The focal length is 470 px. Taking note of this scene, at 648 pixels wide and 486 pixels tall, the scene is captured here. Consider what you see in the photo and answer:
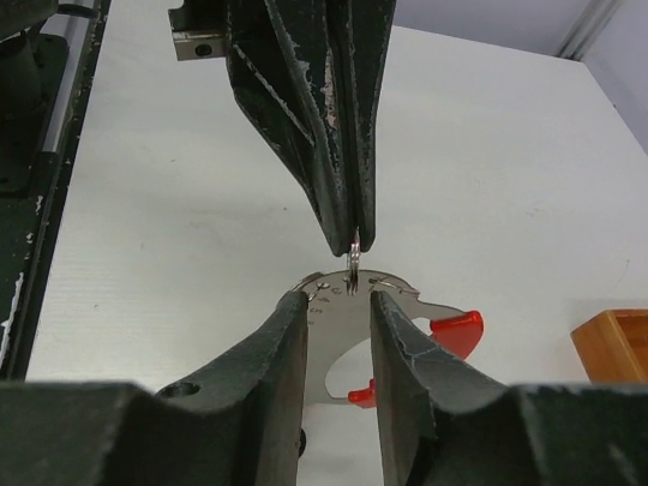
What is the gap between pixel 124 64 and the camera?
47.7 centimetres

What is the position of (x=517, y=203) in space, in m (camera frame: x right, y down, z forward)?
(0.212, -0.043, 0.502)

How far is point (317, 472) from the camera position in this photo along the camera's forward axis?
30.0cm

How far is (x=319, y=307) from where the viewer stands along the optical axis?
0.172 meters

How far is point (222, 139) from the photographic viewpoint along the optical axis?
1.476 feet

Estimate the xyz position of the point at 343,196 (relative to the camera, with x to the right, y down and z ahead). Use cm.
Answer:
(0.6, -1.4, 14.3)

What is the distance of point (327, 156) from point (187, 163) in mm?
312

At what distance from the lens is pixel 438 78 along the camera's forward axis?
1.989ft

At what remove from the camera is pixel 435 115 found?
0.557 meters

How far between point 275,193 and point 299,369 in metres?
0.325

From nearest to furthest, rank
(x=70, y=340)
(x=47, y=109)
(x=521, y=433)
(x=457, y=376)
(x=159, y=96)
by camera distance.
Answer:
(x=521, y=433) → (x=457, y=376) → (x=70, y=340) → (x=47, y=109) → (x=159, y=96)

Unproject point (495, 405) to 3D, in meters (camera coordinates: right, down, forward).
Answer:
(0.015, 0.014, 0.039)

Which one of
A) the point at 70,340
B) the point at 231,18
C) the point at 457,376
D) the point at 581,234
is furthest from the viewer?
the point at 581,234

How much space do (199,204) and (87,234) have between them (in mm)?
88

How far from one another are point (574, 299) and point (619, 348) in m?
0.085

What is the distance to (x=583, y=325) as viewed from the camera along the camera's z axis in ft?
1.307

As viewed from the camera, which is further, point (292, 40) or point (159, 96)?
point (159, 96)

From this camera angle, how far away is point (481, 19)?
2.383 feet

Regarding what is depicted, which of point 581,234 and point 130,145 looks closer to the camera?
point 130,145

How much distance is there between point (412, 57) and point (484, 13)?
7.71 inches

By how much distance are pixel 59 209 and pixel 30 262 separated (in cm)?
5.0

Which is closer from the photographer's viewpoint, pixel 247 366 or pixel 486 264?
pixel 247 366

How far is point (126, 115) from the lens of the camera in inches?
17.26
